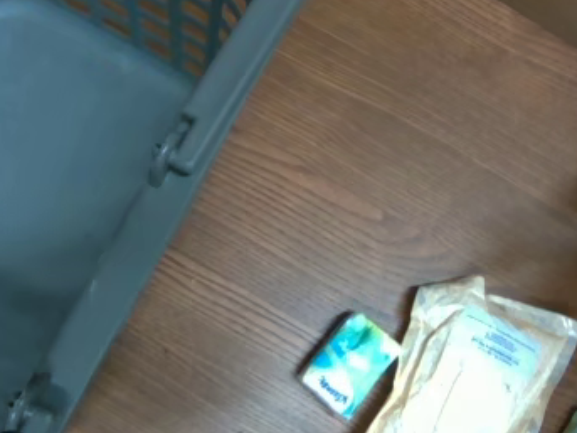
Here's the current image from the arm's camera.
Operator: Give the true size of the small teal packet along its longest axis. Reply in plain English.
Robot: close to 2.9 inches
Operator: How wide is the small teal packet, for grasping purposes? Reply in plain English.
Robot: Approximately 2.0 inches.
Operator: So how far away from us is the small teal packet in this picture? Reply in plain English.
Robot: I'd estimate 17.3 inches.
